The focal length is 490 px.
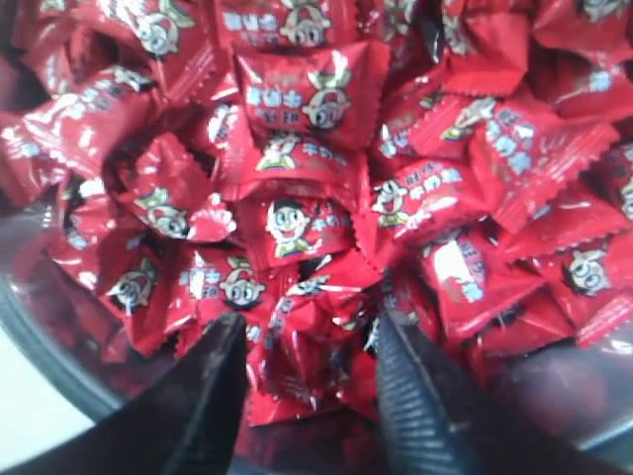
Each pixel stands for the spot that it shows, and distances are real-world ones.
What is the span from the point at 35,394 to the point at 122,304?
71 mm

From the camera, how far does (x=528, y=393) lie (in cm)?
12.4

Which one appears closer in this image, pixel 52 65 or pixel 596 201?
pixel 596 201

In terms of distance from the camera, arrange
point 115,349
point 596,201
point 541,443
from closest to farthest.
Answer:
point 541,443
point 596,201
point 115,349

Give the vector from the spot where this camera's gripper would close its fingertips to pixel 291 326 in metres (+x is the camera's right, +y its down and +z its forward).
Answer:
(-0.006, -0.003, 0.007)

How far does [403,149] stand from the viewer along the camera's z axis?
0.128 metres

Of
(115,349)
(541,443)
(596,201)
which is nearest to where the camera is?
(541,443)

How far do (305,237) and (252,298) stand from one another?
24mm

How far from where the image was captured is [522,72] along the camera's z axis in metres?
0.110

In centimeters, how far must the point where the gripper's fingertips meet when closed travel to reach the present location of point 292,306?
1.4

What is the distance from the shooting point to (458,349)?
5.14 inches

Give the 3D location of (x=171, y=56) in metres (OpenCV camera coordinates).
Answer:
(-0.039, -0.043, 0.133)

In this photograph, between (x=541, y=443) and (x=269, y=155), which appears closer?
(x=541, y=443)

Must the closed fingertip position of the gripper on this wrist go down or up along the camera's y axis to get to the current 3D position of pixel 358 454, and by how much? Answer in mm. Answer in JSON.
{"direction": "down", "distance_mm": 29}

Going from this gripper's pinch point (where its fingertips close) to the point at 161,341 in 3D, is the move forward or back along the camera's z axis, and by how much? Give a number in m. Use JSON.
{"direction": "forward", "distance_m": 0.025}

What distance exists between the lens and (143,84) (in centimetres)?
13.5

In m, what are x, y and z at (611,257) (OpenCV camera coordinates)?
(0.072, 0.010, 0.120)

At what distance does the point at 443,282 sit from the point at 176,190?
7.4 centimetres

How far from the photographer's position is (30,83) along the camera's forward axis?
0.156 metres

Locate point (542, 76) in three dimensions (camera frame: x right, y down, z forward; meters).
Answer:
(0.055, -0.034, 0.119)

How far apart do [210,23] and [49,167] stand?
6.4 centimetres

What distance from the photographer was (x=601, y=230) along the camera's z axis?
115mm

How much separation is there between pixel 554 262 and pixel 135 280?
0.378 ft

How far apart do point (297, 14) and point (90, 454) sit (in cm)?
10.1

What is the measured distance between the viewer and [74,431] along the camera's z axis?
0.578 feet

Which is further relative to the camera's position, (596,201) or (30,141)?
(30,141)

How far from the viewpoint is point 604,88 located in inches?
4.55
